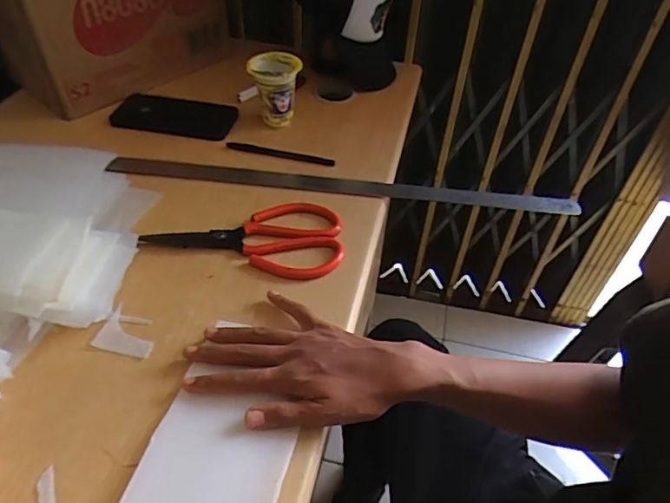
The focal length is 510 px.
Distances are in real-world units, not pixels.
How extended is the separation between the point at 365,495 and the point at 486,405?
59.5 centimetres

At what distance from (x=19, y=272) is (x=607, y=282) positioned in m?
1.319

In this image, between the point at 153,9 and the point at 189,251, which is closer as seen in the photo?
the point at 189,251

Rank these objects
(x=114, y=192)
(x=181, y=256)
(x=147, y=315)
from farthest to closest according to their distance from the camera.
1. (x=114, y=192)
2. (x=181, y=256)
3. (x=147, y=315)

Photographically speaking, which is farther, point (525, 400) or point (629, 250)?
point (629, 250)

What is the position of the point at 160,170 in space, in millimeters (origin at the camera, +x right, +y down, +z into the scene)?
(-215, -100, 622)

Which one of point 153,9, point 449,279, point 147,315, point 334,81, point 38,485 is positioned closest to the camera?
point 38,485

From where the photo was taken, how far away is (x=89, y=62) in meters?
0.672

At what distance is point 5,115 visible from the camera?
2.301 ft

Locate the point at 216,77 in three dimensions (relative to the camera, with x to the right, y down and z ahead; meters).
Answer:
(-0.179, -0.262, 0.762)

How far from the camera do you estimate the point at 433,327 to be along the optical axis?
1418 mm

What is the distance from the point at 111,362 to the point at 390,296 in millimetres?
1092

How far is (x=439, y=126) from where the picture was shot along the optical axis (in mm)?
1165

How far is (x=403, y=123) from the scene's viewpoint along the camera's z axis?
0.773 meters

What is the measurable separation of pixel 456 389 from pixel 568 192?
36.07 inches

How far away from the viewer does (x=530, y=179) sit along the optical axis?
3.828 ft

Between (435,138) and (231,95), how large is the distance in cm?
57.9

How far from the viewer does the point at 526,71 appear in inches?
38.96

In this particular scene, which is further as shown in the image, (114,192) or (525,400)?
(114,192)

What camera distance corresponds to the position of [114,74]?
28.02 inches

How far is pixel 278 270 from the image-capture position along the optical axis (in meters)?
0.514

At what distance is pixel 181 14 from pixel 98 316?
1.604 feet

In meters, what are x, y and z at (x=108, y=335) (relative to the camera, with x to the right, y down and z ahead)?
(-0.203, 0.075, 0.453)
